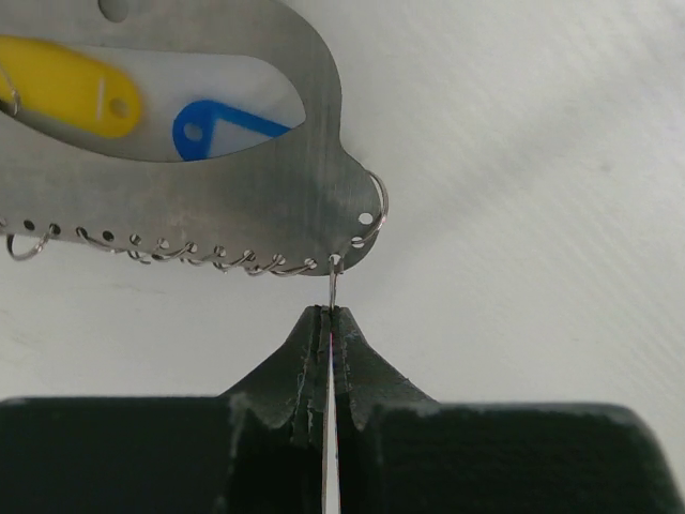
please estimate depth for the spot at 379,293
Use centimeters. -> The spot at 379,293 is at a depth of 19.2cm.
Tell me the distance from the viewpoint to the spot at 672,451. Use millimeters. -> In camera coordinates, the spot at 672,451 has a depth of 252mm.
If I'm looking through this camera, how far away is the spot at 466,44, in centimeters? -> The estimated depth of the spot at 466,44 from the camera is 12.4cm.
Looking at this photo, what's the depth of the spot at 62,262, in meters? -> The estimated depth of the spot at 62,262 from the camera is 0.201m.
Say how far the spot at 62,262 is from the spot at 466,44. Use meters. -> A straight line from the spot at 62,262 to the spot at 466,44 would be 0.183m long.
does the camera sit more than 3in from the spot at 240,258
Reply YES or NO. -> YES
